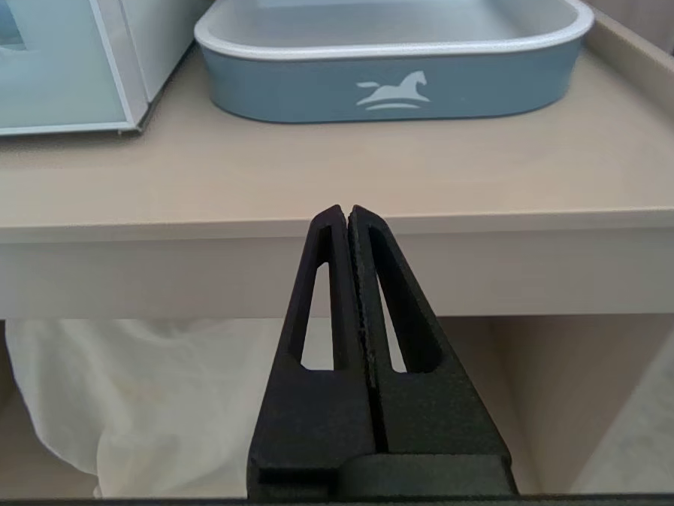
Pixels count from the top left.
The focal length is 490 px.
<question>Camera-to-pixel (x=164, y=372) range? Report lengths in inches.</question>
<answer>Maybe 22.4 in.</answer>
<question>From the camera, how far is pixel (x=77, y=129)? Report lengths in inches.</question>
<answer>It's about 14.5 in away.</answer>
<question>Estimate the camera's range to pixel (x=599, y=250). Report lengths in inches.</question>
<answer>Its depth is about 12.9 in.</answer>
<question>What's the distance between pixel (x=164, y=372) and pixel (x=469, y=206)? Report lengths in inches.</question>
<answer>Roughly 16.7 in.</answer>
